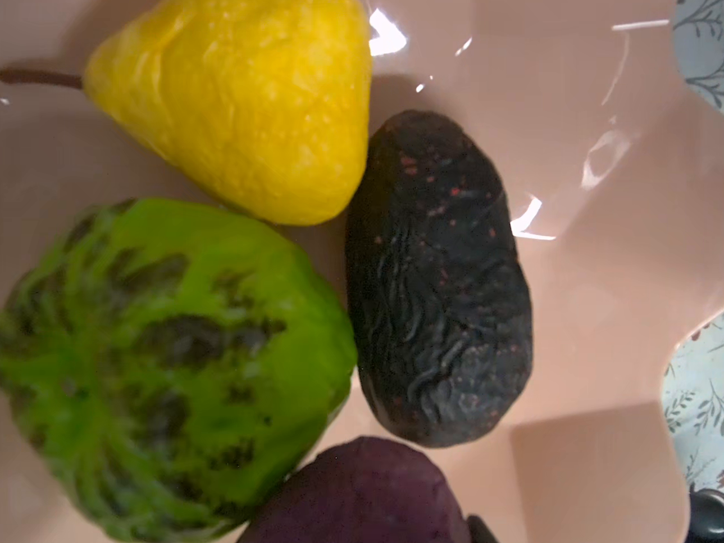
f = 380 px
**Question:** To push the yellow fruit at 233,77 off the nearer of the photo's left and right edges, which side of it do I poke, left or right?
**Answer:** right

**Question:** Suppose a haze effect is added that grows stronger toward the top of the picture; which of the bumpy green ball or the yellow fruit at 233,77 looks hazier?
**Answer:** the yellow fruit

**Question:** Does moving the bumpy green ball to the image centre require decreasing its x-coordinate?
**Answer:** no

